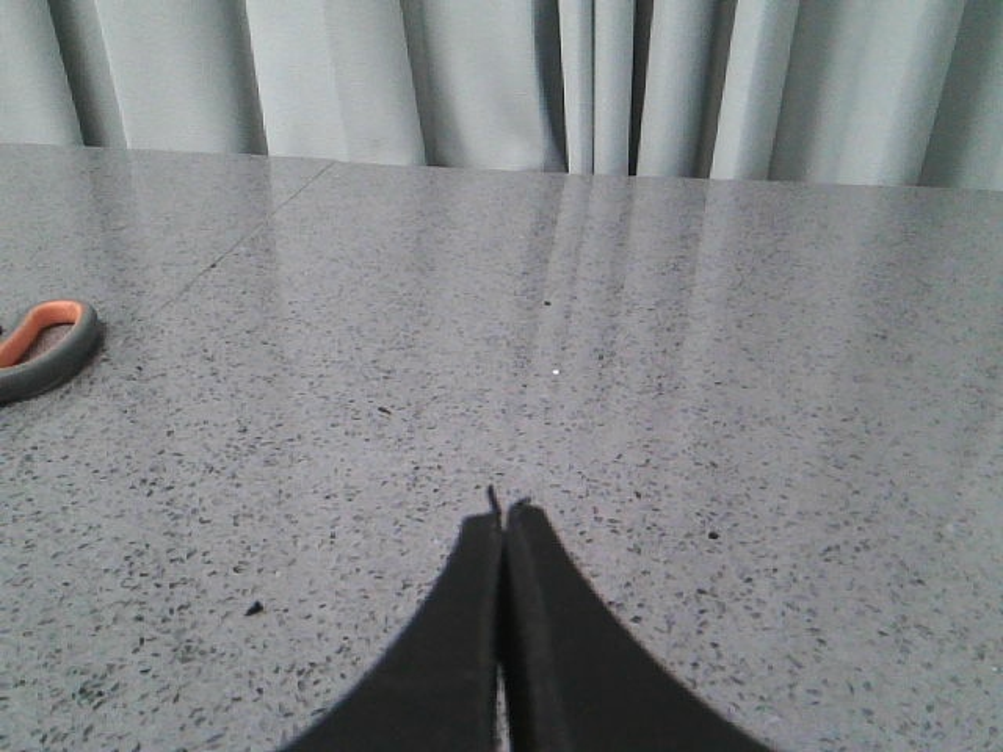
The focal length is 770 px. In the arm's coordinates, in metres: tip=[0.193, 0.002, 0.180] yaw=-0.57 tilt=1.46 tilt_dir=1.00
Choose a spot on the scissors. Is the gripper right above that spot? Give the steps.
Scissors: at (25, 376)
Where the gripper would land: below the picture
Gap right in the picture ~ -0.179 m
Gap up in the picture ~ 0.169 m
Picture right, in the arm's axes = (cos(yaw), sin(yaw)) = (cos(-0.57), sin(-0.57)) = (0.842, -0.540)
Picture up, in the arm's axes = (-sin(yaw), cos(yaw)) = (0.540, 0.842)
Move = gap right * picture right + gap up * picture up = -0.179 * (0.842, -0.540) + 0.169 * (0.540, 0.842) = (-0.059, 0.239) m
Target = tip + move = (0.193, 0.002) + (-0.059, 0.239) = (0.134, 0.241) m
Distance to move = sqrt((-0.059)**2 + 0.239**2) = 0.246 m
Lined up (within 0.02 m)? 0.246 >= 0.02, so no
